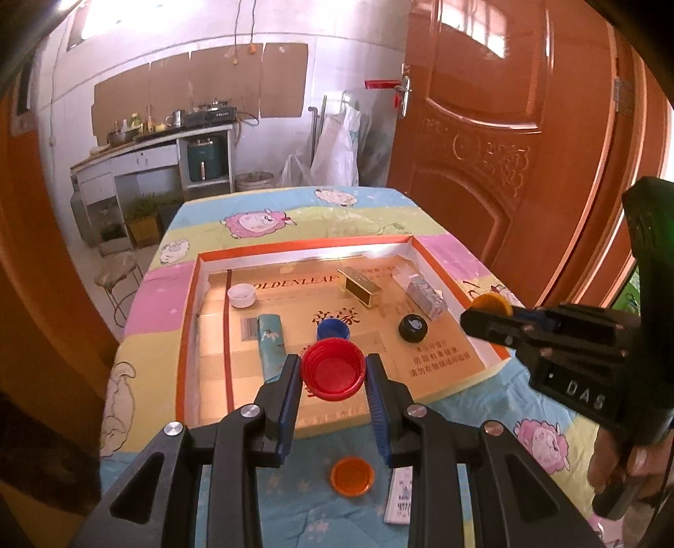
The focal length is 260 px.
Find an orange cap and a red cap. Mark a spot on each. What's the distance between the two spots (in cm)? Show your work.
Orange cap: at (352, 476), depth ≈ 15.2 cm
Red cap: at (333, 364), depth ≈ 11.6 cm
Difference across the image ≈ 9.9 cm
Depth difference = 15.2 - 11.6 = 3.6 cm
Total distance = √(difference across the image² + depth difference²) = √(9.9² + 3.6²) = 10.5 cm
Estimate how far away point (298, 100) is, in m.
1.562
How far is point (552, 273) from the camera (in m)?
0.448
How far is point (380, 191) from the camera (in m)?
0.614
